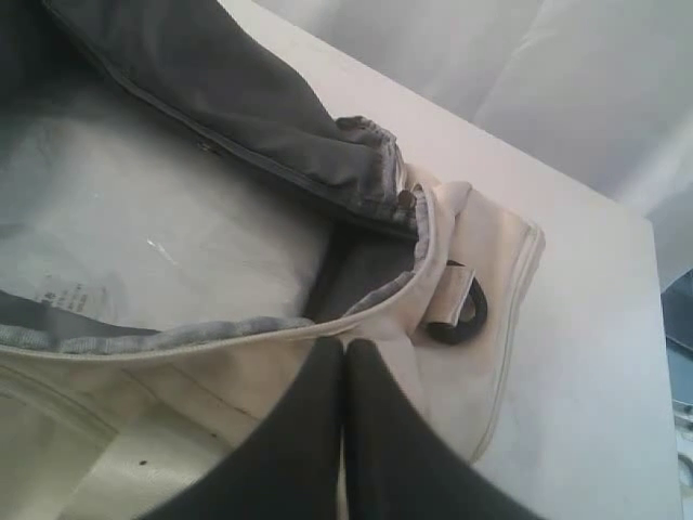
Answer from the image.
Operator: Report the depth value at point (292, 166). [centimeters] Leave out the unit.
Robot: 35.5
Operator: I'd like the distance from the camera to point (265, 247). [centimeters] Leave out the unit.
Robot: 36.3
Operator: How much distance separates the camera from point (243, 498)? [centimeters] Leave out the unit.
Robot: 6.1
Operator: Please tell me the depth of point (635, 358) as seen from the camera. [centimeters] Leave out the unit.
Robot: 53.6
Operator: Estimate the camera's range to point (657, 229). [centimeters] Leave out the unit.
Robot: 78.3
